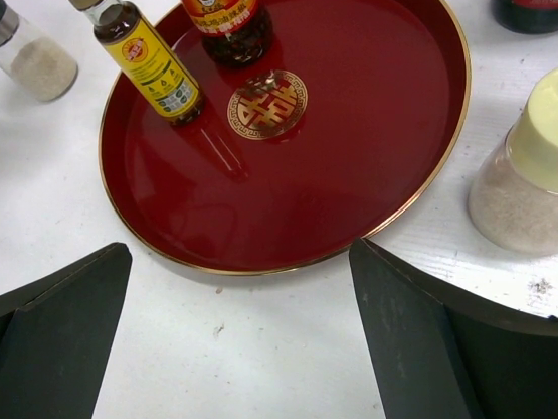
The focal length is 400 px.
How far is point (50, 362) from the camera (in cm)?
9.1
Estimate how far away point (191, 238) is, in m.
0.306
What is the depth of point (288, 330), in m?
0.260
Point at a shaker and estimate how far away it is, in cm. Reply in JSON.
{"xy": [519, 203], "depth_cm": 19.3}
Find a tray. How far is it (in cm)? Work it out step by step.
Position in the image: (231, 194)
Edge pixels: (115, 210), (456, 19)
Size in pixels = √((456 − 115)² + (210 − 19)²) = 391 px
Real size ≈ 29.2 cm
Distance = focal length × real size / size in pixels = 400 × 29.2 / 391 = 29.9 cm
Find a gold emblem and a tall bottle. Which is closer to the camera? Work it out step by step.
Gold emblem: at (266, 106), depth ≈ 33.3 cm
Tall bottle: at (124, 32), depth ≈ 26.7 cm
Comparison: 26.7 < 33.3
Answer: tall bottle
